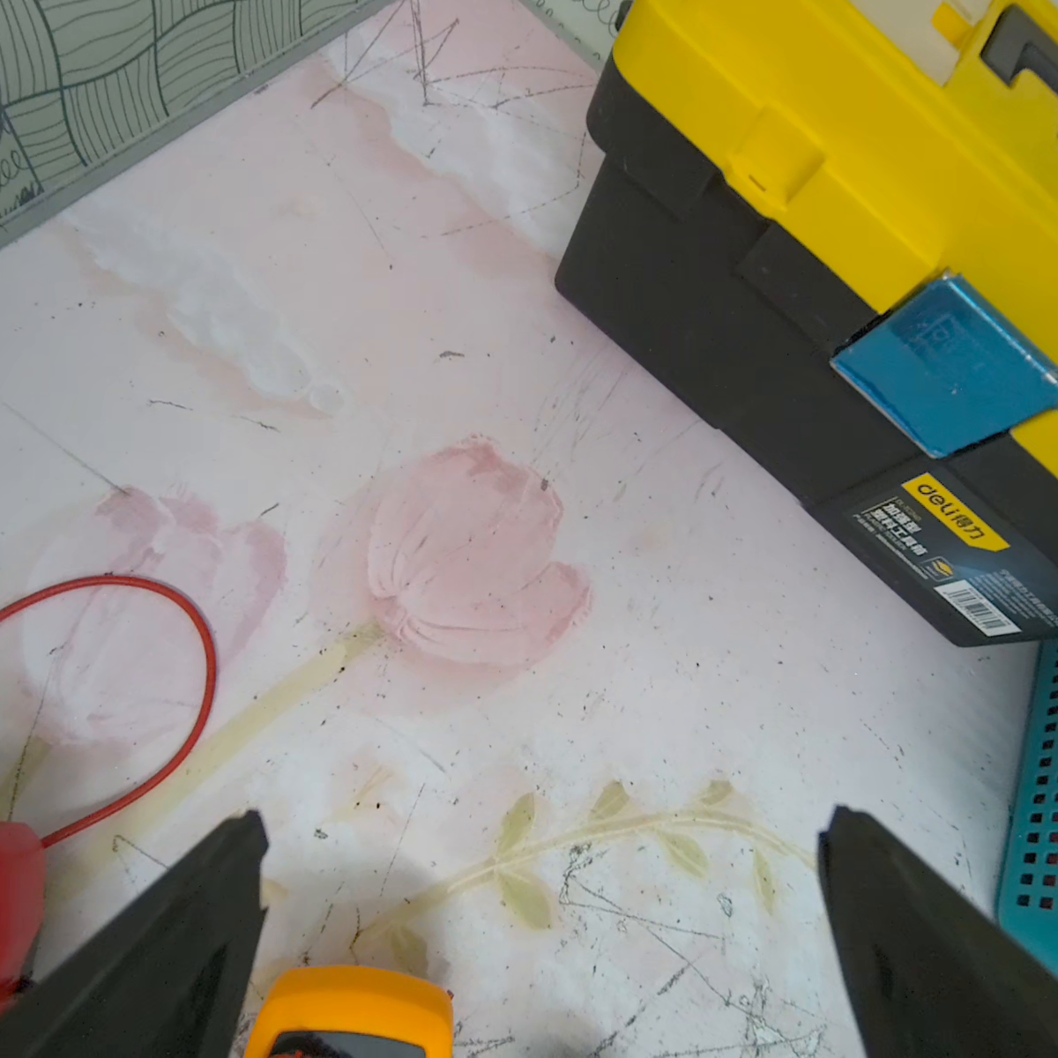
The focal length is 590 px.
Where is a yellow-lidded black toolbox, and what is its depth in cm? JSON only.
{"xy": [896, 189], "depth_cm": 21.1}
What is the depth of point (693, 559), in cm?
32.9
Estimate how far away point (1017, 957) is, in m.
0.07
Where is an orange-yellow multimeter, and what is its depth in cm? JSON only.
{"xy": [338, 1011], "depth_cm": 18.7}
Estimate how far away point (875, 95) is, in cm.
19.9
